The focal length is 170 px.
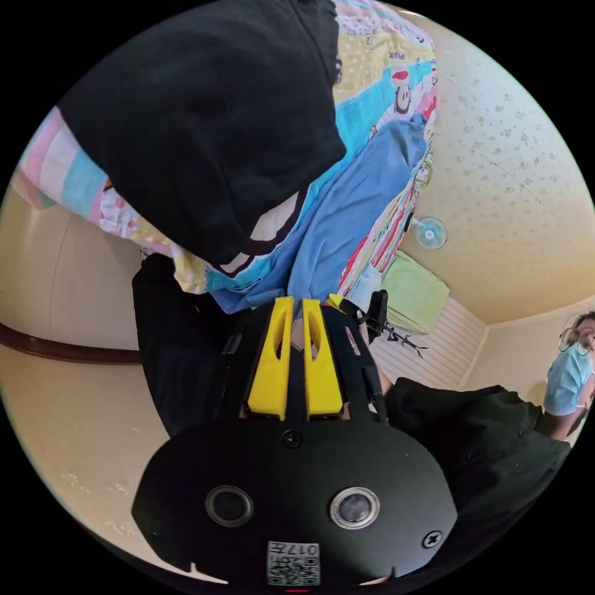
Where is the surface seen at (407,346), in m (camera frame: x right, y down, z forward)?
(1.776, 0.708, 2.558)

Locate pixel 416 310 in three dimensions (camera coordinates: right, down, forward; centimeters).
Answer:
(179.7, 10.1, 238.9)

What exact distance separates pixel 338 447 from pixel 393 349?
10.138ft

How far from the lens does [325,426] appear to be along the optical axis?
0.05 metres

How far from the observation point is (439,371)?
2.30 metres

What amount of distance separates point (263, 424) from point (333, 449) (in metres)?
0.02

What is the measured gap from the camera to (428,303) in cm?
233.9

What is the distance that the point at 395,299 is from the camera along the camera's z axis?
2.47m

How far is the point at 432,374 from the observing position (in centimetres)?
233.3

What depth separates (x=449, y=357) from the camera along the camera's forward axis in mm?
2279

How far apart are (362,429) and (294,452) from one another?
24 millimetres

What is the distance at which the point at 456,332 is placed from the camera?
2.30 m

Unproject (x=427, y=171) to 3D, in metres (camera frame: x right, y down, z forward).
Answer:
(0.970, -1.014, 0.883)

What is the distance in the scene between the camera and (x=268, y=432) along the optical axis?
0.156 ft

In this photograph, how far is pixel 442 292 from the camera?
89.91 inches

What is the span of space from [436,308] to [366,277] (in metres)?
2.34
